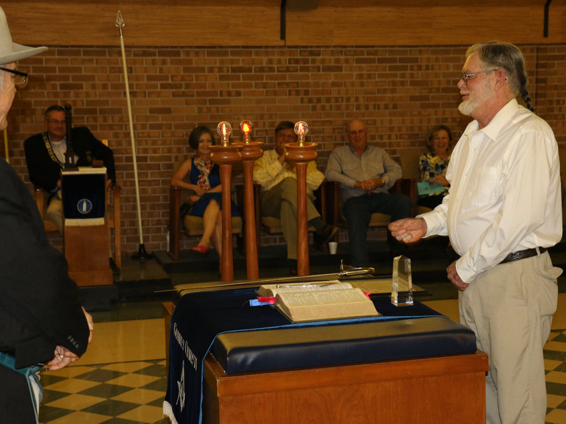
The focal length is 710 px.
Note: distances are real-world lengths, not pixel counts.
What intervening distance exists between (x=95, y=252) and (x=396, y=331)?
14.2 ft

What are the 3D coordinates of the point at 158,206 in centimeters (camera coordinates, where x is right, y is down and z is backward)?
(-130, -6, -743)

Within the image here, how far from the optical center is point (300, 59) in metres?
7.60

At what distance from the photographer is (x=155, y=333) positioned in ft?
16.7

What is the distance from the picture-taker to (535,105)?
26.6ft

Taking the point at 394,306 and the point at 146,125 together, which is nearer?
the point at 394,306

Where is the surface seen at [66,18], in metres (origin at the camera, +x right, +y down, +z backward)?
(-2.11, -1.88, -6.96)

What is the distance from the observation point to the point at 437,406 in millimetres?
2112

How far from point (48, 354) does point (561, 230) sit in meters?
1.88

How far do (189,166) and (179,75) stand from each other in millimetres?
1093

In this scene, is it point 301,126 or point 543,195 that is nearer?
point 543,195

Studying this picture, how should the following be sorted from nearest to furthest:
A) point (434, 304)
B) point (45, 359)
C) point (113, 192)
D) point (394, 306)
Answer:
1. point (45, 359)
2. point (394, 306)
3. point (434, 304)
4. point (113, 192)

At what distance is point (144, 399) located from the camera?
385 centimetres

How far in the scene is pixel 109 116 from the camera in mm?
7219

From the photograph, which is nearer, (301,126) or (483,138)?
(483,138)

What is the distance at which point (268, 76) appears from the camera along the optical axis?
24.8 feet

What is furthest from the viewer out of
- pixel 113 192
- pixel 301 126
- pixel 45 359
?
pixel 113 192

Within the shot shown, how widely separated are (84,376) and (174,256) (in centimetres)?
268

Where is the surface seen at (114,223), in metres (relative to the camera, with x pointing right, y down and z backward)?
(-1.55, 0.10, -6.54)

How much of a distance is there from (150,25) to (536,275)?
5546 millimetres

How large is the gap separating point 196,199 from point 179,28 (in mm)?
1843

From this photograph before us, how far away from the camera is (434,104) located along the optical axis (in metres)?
7.94

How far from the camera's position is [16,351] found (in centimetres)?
168
